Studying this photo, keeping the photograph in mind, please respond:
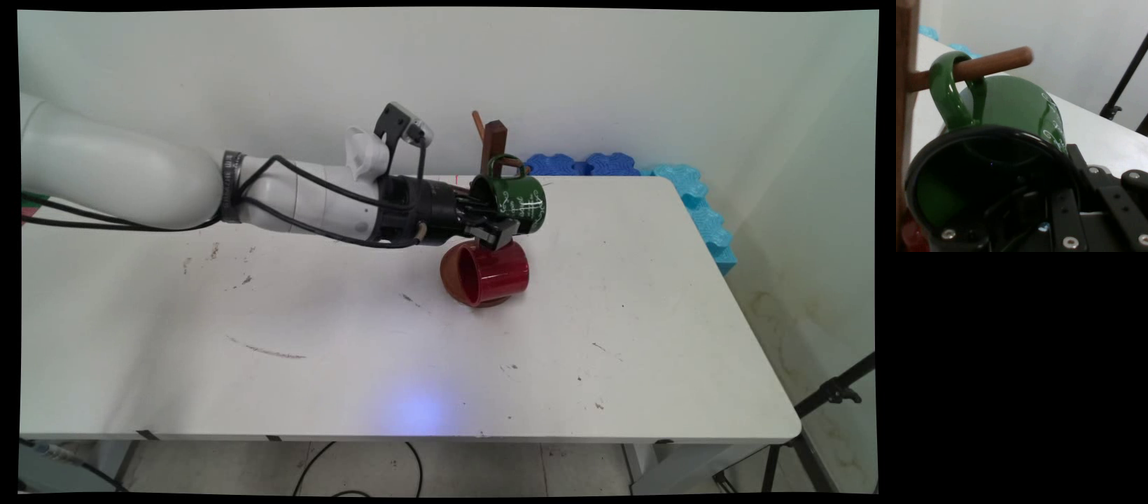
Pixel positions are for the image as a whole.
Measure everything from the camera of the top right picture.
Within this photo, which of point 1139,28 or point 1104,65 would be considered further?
point 1104,65

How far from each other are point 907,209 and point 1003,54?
152 millimetres

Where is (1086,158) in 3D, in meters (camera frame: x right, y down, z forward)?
(0.109, 0.055, 0.546)

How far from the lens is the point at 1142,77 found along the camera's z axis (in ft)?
3.112

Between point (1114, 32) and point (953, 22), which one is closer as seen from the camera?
point (1114, 32)

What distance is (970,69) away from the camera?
15.6 cm

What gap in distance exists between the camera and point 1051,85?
3.556 feet

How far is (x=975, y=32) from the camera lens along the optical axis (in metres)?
1.036

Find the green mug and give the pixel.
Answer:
(1015, 110)

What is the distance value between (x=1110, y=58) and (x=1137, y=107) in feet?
0.598

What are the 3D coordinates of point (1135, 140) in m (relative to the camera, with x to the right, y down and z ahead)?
(0.214, 0.028, 0.615)

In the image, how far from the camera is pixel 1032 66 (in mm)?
1058

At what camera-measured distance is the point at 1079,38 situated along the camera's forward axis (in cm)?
95.2

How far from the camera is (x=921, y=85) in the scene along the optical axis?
159mm

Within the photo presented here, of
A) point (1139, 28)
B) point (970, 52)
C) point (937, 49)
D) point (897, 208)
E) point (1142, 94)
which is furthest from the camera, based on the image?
point (1142, 94)

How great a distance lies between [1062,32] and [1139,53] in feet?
1.048

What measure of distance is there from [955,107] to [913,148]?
344 mm

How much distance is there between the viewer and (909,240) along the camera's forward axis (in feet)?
0.764
